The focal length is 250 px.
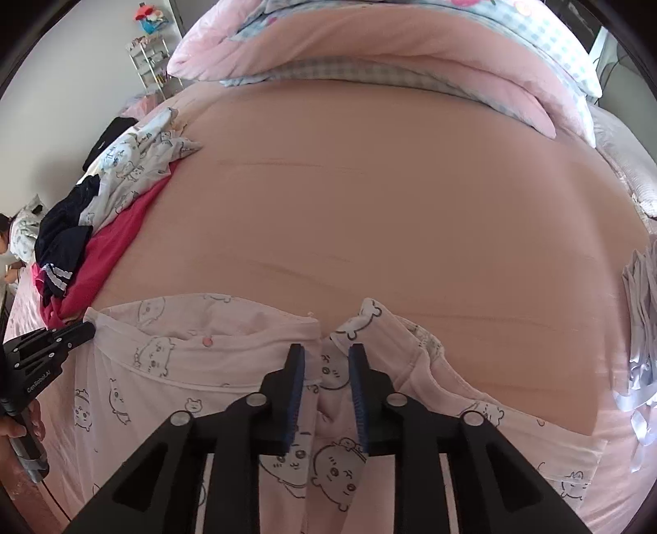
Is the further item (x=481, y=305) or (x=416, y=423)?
(x=481, y=305)

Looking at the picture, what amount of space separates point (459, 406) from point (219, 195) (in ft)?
0.931

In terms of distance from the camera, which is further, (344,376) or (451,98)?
(451,98)

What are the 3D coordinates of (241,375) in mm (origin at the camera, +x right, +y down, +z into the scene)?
(-49, 51, 132)

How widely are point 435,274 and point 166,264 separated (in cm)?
23.9

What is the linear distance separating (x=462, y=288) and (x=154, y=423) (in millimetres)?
234

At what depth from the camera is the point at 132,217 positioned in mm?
247

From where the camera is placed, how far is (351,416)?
0.125 metres

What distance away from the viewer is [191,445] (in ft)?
0.185

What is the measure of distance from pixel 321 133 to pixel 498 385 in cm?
32.8

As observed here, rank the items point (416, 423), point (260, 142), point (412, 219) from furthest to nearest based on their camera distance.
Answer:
point (260, 142) → point (412, 219) → point (416, 423)

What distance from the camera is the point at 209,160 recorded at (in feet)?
0.982

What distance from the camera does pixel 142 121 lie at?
57.5 cm

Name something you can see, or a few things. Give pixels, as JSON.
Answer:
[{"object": "person", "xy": [5, 242]}, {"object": "rolled pink quilt", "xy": [390, 44]}]

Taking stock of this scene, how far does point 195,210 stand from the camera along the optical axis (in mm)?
245

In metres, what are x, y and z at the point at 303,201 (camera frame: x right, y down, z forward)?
(-0.023, -0.076, 0.222)

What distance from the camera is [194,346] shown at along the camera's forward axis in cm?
14.8

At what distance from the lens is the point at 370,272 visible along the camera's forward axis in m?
0.176
